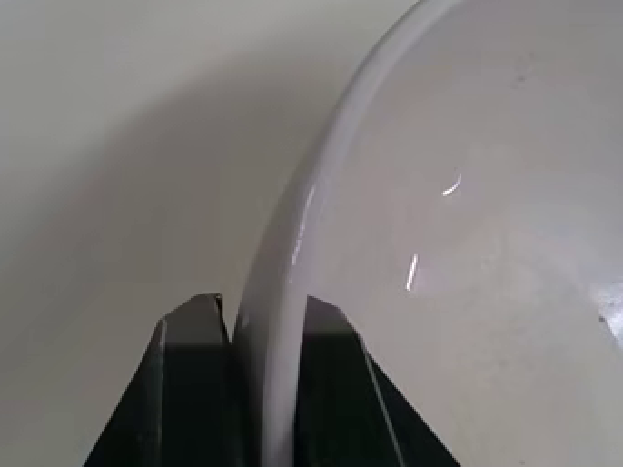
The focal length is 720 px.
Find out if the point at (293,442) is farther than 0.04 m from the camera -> Yep
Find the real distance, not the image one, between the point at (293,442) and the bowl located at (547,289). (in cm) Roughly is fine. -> 10 cm
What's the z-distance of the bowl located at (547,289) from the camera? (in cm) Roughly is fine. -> 15 cm
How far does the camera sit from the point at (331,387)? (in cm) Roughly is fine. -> 7 cm
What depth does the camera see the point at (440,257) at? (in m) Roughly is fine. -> 0.14 m
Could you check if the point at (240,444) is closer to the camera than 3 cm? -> Nope
